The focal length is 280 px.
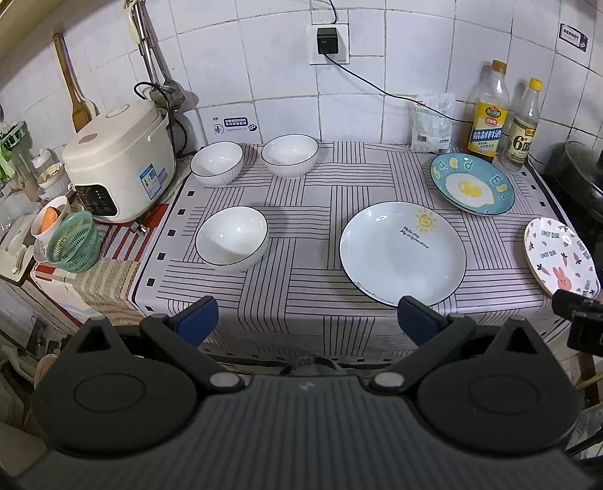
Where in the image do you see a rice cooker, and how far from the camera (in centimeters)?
[117,166], 44.1 centimeters

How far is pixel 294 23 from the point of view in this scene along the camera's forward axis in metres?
0.453

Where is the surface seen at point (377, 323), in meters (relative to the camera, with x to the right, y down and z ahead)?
(0.106, 0.128, 0.385)

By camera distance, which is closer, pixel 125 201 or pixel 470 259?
pixel 470 259

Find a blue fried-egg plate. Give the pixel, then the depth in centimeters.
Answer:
(472, 183), 52.1 centimeters

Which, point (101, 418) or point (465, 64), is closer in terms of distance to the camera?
point (101, 418)

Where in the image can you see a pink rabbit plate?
(559,260)

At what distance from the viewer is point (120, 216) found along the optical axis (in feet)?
1.678

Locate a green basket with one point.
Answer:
(73,243)

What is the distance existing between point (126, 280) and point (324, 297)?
0.364m

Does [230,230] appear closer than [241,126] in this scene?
Yes

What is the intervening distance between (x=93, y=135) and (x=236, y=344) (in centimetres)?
50.9

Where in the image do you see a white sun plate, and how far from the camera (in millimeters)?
(403, 252), 436 millimeters

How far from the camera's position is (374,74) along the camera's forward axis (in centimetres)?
52.6

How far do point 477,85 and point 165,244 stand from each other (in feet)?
2.491

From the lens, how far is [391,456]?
0.122 ft

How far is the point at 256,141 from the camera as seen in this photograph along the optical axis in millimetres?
689

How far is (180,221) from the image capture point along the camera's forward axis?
537 mm

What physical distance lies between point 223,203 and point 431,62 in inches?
21.32

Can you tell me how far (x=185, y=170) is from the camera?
65.1cm

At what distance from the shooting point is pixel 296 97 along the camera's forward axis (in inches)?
23.22

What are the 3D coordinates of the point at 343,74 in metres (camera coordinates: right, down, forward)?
(0.084, -0.346, 0.536)
